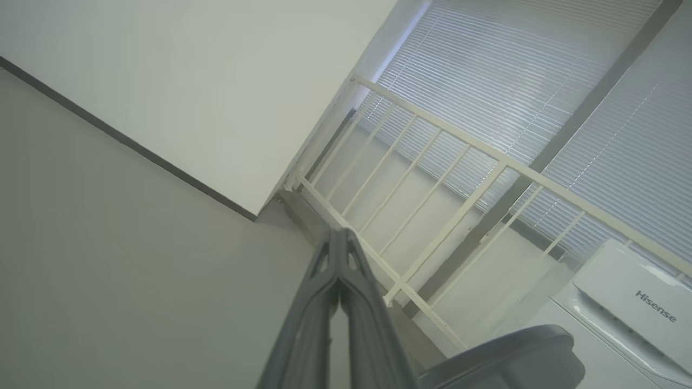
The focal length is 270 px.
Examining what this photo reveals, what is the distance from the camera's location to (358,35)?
46.35 inches

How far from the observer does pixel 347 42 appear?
1.18m
